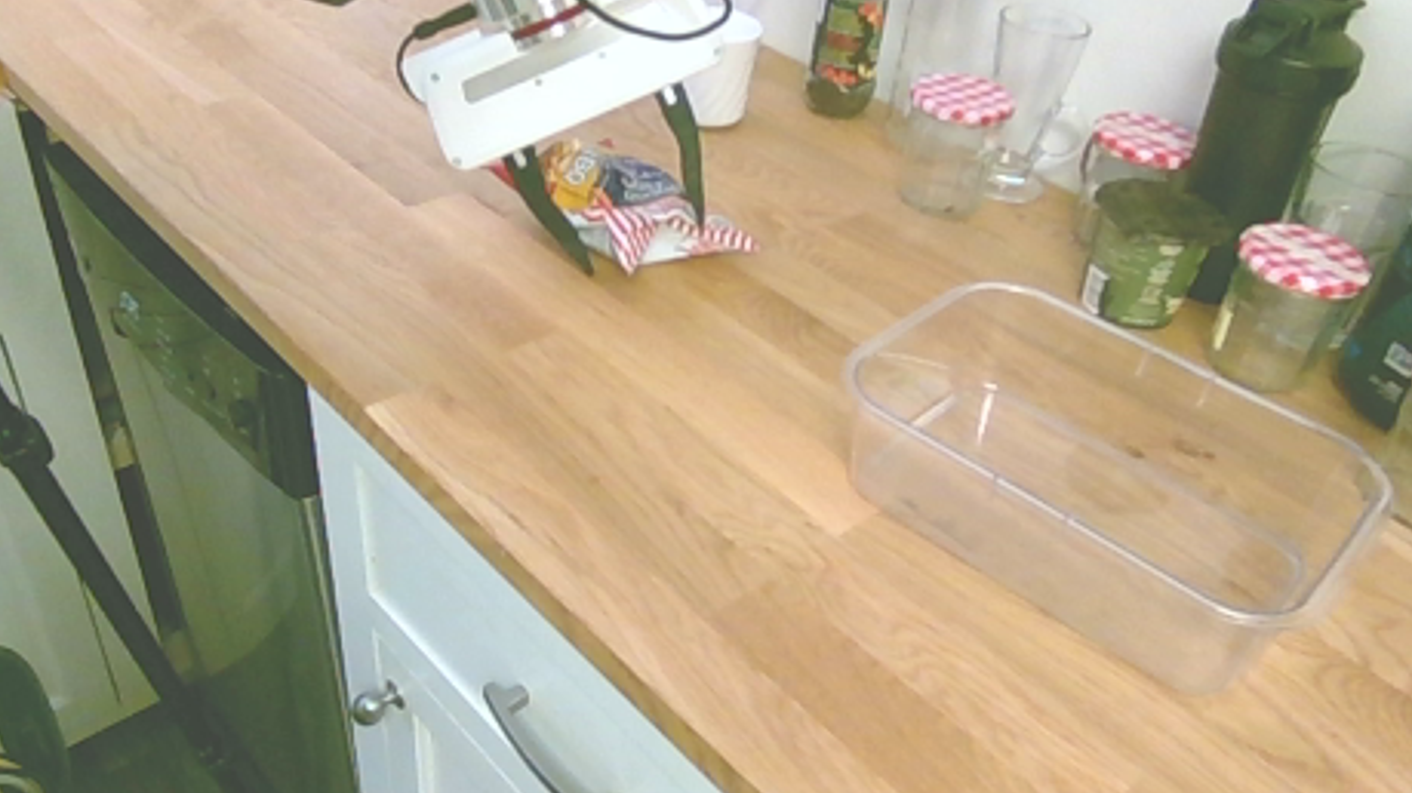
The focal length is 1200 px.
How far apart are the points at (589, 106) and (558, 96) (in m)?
0.021
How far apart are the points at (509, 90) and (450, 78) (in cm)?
3.8
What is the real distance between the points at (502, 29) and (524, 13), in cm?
3.2
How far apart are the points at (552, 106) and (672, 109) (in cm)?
8.0
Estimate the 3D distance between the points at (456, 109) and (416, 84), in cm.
3.3
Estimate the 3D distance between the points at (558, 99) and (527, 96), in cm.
2.0
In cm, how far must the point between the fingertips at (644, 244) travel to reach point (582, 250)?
4.5
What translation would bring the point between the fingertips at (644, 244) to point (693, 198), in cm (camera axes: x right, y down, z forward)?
3.5, -2.9, -2.1
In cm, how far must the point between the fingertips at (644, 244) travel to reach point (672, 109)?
9.8
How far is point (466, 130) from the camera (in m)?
0.788
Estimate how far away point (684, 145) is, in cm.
81.2
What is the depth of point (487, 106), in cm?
78.4
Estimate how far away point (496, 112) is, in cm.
78.6
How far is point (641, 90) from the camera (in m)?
0.789
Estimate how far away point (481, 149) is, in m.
0.794
